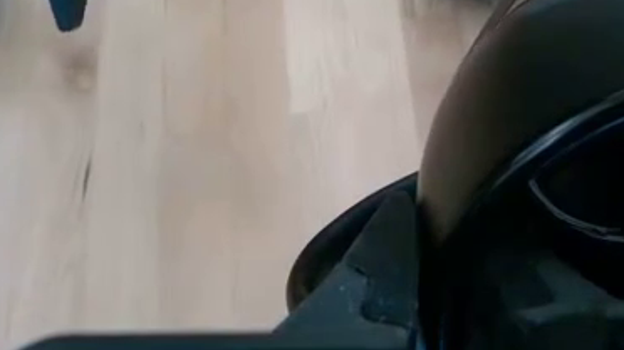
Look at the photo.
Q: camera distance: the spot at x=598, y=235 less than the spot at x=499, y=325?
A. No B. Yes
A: A.
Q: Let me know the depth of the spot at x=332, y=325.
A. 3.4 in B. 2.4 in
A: B.
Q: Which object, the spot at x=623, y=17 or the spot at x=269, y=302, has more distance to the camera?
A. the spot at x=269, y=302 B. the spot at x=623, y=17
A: A.
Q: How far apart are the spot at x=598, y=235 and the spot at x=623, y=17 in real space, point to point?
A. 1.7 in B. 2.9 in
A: B.
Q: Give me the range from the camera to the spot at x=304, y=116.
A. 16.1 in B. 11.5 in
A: A.
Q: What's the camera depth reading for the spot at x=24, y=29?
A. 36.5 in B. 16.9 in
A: B.
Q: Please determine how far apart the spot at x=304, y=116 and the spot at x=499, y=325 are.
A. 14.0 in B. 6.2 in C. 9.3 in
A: A.
